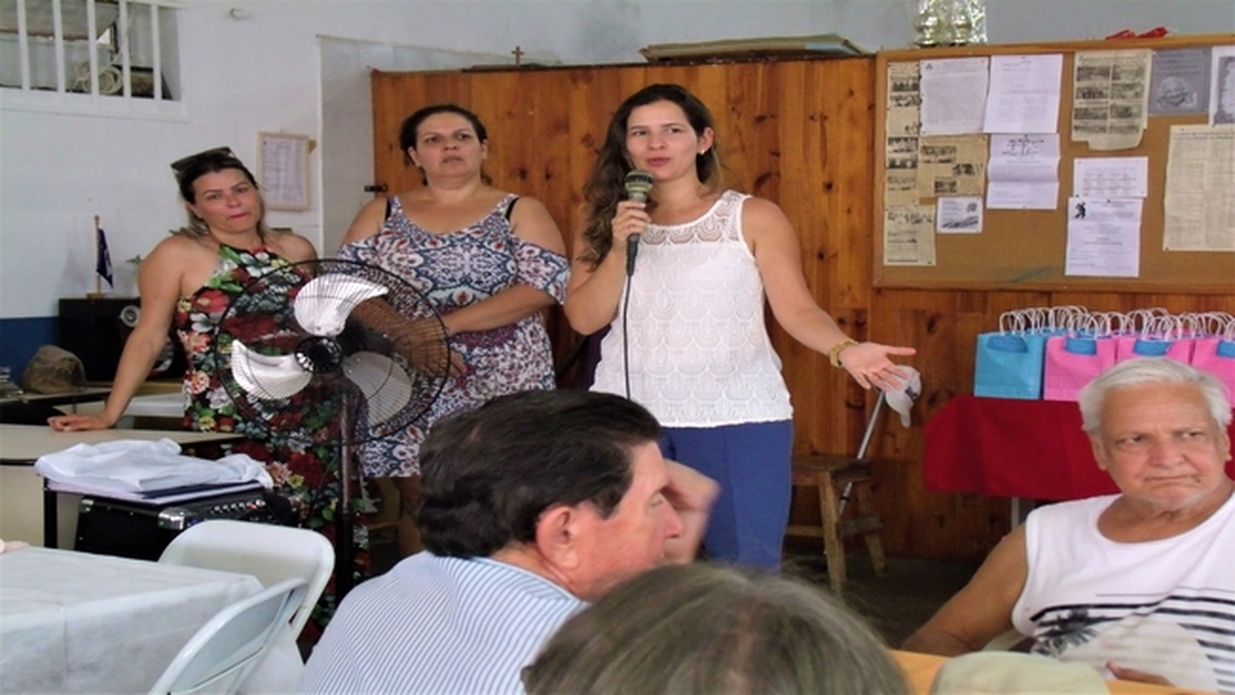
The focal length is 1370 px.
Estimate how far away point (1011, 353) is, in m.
4.219
